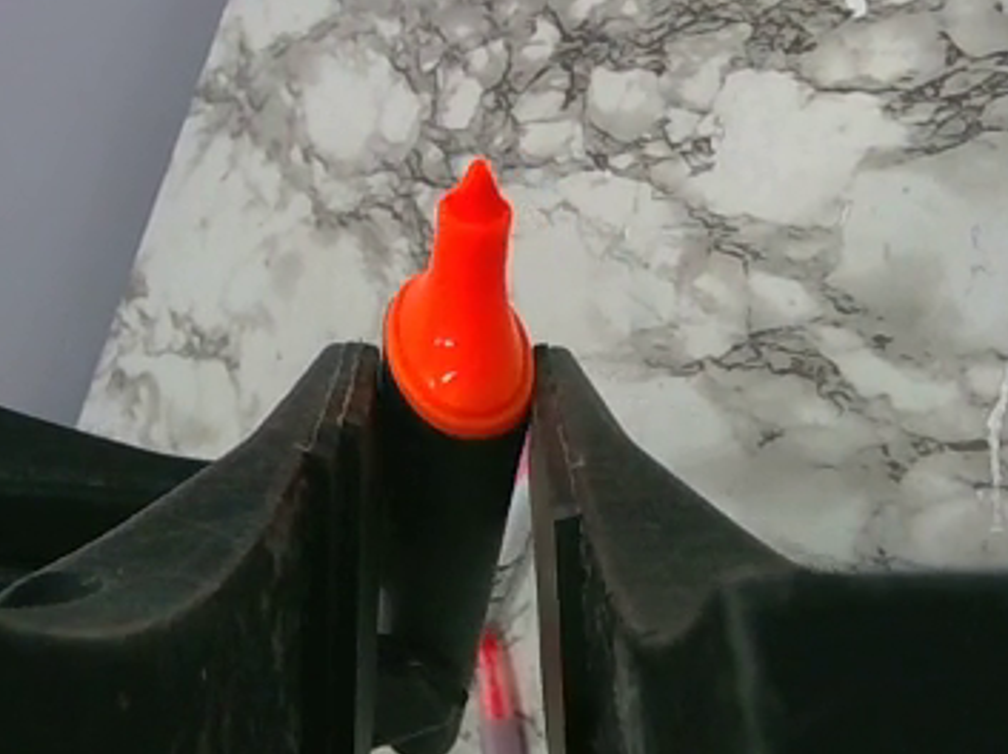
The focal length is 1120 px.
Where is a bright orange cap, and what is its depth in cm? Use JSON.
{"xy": [455, 344], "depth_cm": 12.2}
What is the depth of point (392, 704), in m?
0.15
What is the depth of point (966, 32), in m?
0.26
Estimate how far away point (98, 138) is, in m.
0.68
